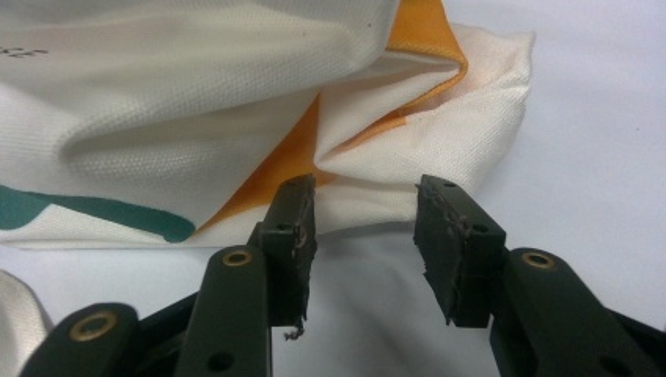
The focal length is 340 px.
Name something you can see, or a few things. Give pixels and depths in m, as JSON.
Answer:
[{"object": "bag", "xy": [409, 150], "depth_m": 0.100}]

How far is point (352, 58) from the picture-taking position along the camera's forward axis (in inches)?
3.05

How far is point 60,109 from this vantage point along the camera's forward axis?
70mm

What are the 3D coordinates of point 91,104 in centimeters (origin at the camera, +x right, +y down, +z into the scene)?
(-5.0, -1.7, 7.0)

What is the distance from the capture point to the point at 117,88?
0.072 m

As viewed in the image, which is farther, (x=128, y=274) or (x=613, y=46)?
(x=613, y=46)

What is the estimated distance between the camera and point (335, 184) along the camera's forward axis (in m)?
0.117

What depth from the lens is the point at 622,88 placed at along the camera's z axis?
0.167m

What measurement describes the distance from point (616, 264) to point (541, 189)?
1.40 inches

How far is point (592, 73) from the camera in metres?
0.176

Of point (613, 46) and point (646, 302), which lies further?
point (613, 46)

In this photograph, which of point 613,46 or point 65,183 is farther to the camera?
point 613,46

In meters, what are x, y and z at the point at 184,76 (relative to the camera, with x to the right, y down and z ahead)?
(-0.032, -0.024, 0.073)

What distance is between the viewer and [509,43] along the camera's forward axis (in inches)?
4.95

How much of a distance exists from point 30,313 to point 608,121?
246 mm

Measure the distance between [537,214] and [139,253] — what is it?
0.156m

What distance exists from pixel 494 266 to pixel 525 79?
2.77 inches

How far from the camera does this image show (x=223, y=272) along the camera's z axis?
0.065 metres
